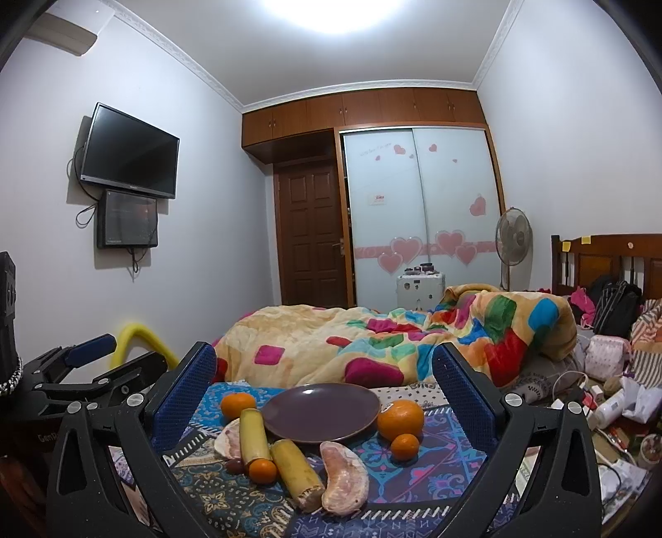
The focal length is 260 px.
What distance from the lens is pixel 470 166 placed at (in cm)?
195.0

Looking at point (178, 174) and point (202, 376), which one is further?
point (178, 174)

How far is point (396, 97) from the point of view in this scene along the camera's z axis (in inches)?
79.40

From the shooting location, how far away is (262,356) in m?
0.77

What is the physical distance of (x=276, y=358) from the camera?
746 millimetres

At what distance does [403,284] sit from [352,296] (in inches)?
21.79

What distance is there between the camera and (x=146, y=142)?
1.08m

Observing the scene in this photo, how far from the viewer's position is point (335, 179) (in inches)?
112.25

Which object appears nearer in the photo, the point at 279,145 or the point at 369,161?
the point at 369,161

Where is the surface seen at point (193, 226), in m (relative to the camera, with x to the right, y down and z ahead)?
(-0.961, -0.357, 1.709)

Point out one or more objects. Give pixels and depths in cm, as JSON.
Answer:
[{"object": "dark purple plate", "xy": [321, 409], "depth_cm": 39.9}]

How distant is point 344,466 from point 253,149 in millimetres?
2890

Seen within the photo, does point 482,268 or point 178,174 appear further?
point 482,268

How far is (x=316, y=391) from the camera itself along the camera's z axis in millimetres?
456

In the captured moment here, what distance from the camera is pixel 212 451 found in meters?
0.28

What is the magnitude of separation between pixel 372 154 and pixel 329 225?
100.2 cm

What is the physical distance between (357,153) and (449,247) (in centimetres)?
120.5

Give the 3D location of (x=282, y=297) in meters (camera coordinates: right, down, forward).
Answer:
(-0.496, 0.277, 3.106)
